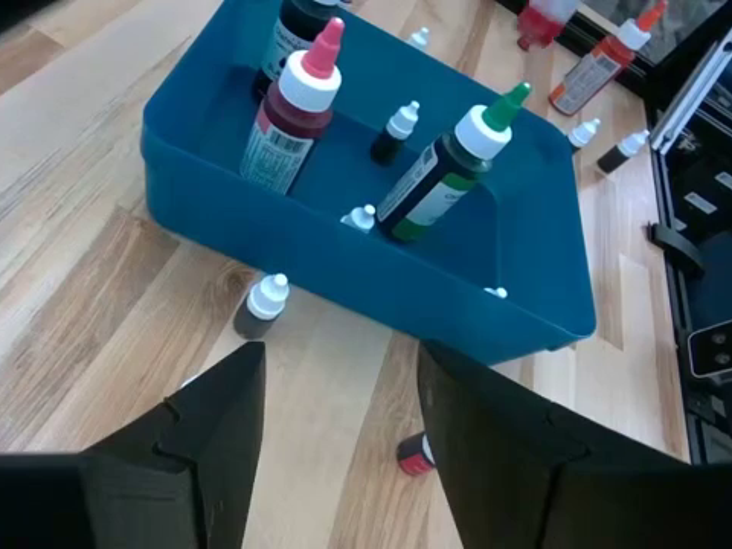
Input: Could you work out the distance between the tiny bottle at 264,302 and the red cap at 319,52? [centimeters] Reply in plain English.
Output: The tiny bottle at 264,302 and the red cap at 319,52 sit about 11.7 cm from each other.
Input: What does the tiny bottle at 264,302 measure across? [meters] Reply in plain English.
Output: A grasp on the tiny bottle at 264,302 requires a jaw opening of about 0.018 m.
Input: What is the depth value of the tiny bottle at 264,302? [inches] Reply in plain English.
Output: The z-distance from the camera to the tiny bottle at 264,302 is 9.3 in.
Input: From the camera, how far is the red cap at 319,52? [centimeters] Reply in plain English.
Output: The range from the camera to the red cap at 319,52 is 22.1 cm.
